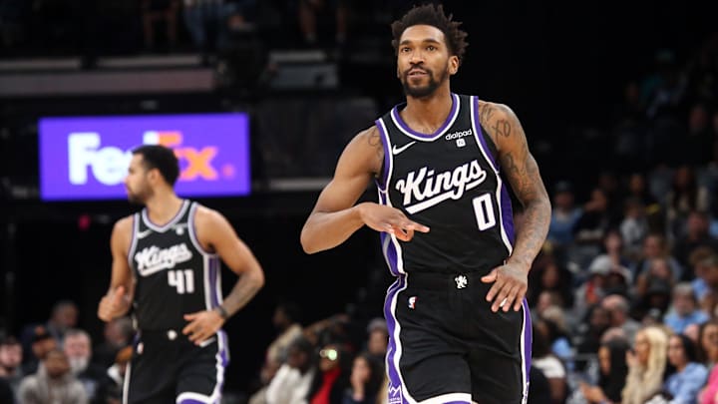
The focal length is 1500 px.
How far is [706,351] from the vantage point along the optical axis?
11.5 m

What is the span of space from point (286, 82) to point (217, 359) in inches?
396

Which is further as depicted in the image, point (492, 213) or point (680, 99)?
point (680, 99)

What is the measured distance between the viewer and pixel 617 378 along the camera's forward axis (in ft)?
38.4

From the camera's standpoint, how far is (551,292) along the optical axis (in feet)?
48.6

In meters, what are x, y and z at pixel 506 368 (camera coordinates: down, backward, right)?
(0.71, -6.41, 0.63)

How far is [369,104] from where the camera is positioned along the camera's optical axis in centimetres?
1714

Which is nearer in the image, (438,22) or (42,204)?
(438,22)

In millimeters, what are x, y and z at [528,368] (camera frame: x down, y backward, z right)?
(731, -6574, 742)

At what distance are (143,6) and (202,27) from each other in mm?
885

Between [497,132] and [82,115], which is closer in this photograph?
[497,132]

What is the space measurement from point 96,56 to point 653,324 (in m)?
8.66

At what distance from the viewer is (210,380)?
8.37 meters

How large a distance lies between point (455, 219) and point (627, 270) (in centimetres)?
930

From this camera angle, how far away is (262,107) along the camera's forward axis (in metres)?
17.4

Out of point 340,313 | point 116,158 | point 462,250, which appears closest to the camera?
point 462,250

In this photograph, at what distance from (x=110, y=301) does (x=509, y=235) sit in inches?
117

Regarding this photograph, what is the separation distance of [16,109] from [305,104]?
3.37 meters

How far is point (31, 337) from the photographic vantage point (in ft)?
56.4

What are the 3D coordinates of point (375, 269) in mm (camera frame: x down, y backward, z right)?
(852, -18812, 207)

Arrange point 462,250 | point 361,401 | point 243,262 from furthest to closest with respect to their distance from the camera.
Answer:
point 361,401
point 243,262
point 462,250

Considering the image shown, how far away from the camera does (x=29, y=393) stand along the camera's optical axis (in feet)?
47.1

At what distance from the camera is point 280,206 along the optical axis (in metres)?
17.5
